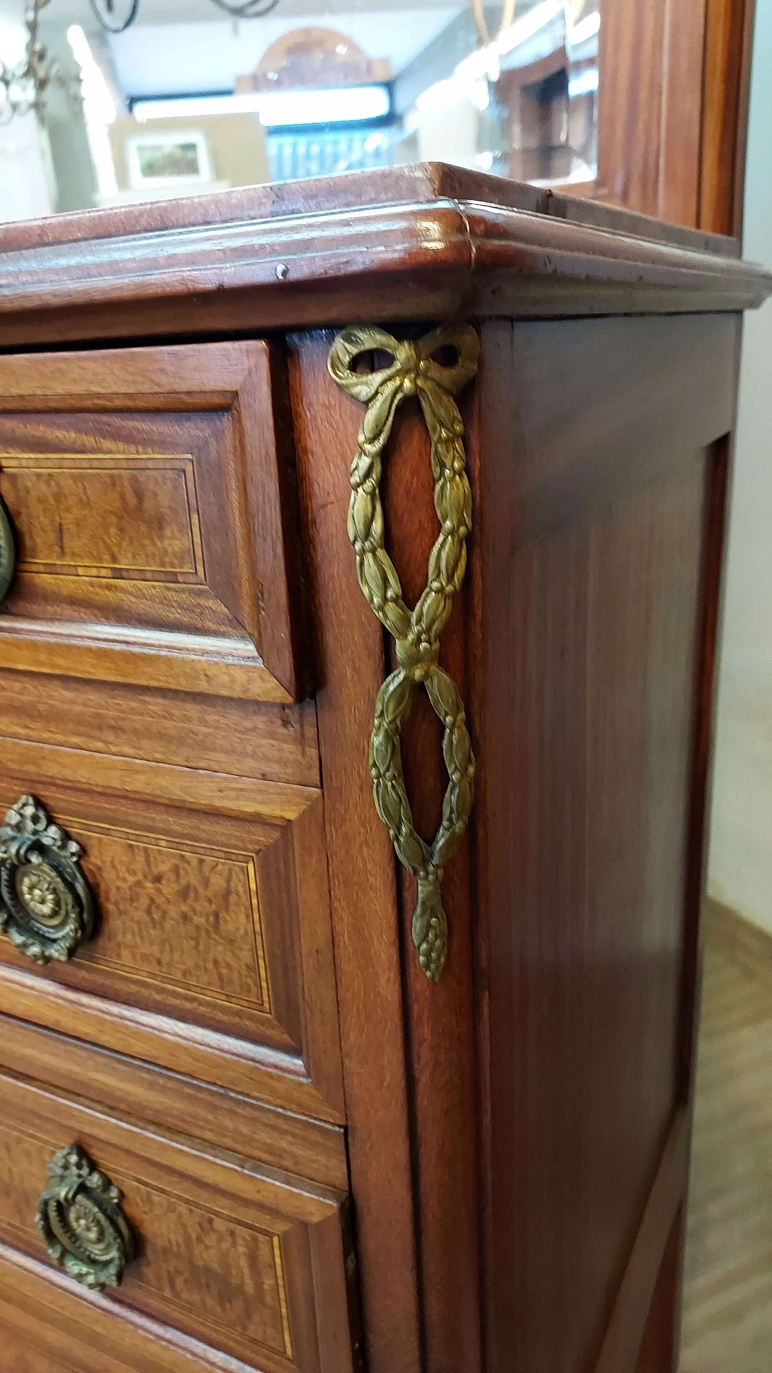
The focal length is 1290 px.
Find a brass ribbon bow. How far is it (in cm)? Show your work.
Position in the image: (432, 600)
Edge pixels: (409, 342), (432, 979)
Apparent span = sqrt((432 - 409)^2 + (979 - 342)^2) = 637 px
True span ≈ 25.0 cm
Distance = focal length * true span / apparent span = 1290 * 25.0 / 637 = 50.6 cm
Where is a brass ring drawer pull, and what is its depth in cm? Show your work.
Position in the image: (84, 1221)
Edge pixels: (61, 1150), (105, 1285)
Apparent span = sqrt((105 - 61)^2 + (1285 - 1150)^2) = 142 px
True span ≈ 8.1 cm
Distance = focal length * true span / apparent span = 1290 * 8.1 / 142 = 73.6 cm
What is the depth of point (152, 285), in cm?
50.2
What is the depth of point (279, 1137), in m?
0.639
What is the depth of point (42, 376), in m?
0.559
